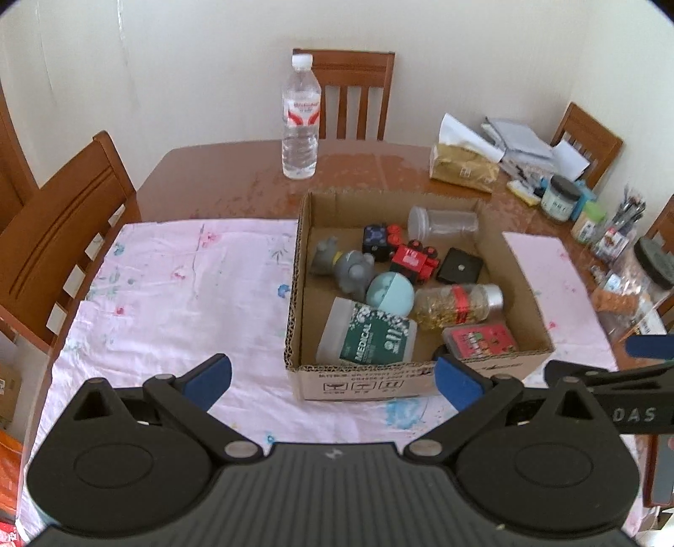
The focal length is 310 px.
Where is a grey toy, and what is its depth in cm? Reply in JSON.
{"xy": [352, 268], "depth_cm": 32.4}
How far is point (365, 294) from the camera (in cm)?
33.3
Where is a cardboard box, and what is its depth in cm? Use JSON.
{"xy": [331, 213], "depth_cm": 40.9}
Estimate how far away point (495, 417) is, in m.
0.070
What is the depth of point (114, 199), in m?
0.485
